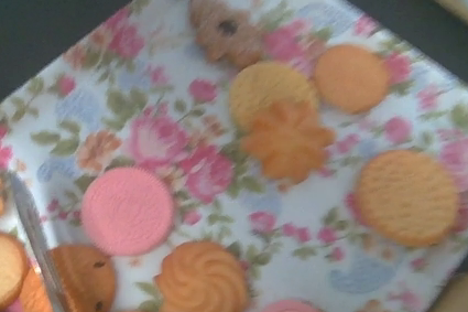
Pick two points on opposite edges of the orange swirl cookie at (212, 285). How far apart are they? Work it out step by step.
Real size ~ 3.7 cm
Endpoints: (161, 294), (244, 280)
Size in pixels = sqrt((244 - 161)**2 + (294 - 280)**2) = 84 px
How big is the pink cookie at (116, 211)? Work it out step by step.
Real size ~ 4.4 cm
Endpoints: (82, 211), (174, 211)
Size in pixels = 174 - 82 = 92 px
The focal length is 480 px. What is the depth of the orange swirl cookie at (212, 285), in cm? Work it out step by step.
Depth = focal length * real size / size in pixels = 480 * 3.7 / 84 = 21.1 cm
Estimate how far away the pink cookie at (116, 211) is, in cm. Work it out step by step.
Depth = focal length * real size / size in pixels = 480 * 4.4 / 92 = 23.0 cm
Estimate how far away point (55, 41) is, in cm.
28.1
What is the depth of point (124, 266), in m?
0.224
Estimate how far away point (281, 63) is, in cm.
26.2
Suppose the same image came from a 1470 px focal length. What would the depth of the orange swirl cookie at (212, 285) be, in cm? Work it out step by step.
Depth = focal length * real size / size in pixels = 1470 * 3.7 / 84 = 64.8 cm
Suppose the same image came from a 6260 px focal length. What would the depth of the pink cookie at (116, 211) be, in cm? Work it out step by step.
Depth = focal length * real size / size in pixels = 6260 * 4.4 / 92 = 299.4 cm
